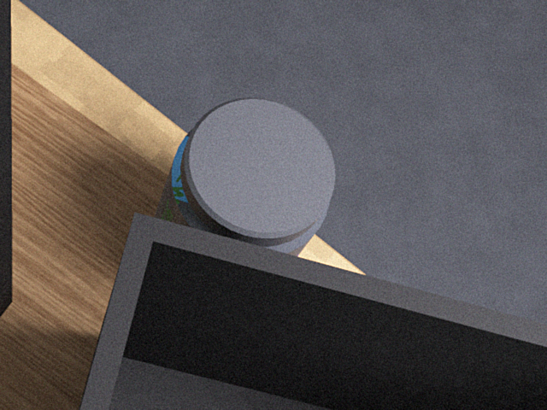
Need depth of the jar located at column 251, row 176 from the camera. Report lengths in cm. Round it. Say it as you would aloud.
forty-five centimetres
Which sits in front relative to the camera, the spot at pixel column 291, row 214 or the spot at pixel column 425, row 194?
the spot at pixel column 291, row 214
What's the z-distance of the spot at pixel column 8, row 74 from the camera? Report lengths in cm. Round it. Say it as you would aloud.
twenty-three centimetres
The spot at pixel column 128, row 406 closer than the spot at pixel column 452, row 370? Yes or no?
no
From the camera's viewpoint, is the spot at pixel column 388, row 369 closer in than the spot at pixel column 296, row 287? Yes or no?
no
